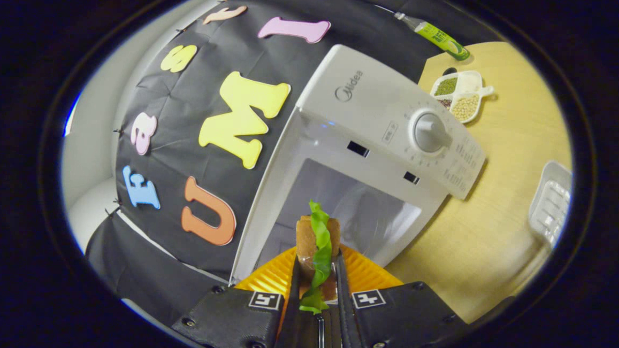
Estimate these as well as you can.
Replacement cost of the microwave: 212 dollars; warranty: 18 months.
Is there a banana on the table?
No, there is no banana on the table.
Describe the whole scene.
A gripper holds a brown bread-like item with a green leafy piece in front of a white microwave. The microwave stands by a light wooden table that also holds a small divided dish and a white tray. Colorful letters and numbers are attached to a black backdrop on the left.
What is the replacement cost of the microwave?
The replacement cost of the microwave is 212 dollars.
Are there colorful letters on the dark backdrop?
Yes, several colorful letters are on the dark backdrop.
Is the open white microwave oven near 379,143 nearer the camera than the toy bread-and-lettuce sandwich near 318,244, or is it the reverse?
toy bread-and-lettuce sandwich
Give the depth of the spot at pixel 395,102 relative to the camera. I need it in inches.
4.8
